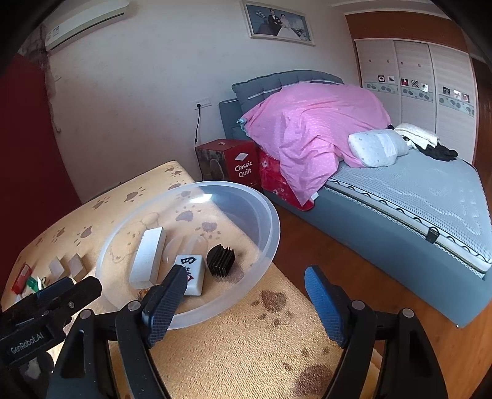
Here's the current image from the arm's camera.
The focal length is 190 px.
Width of the black ribbed block please.
Roughly 27 millimetres.

depth from camera for the black ribbed block
It's about 179 millimetres away.

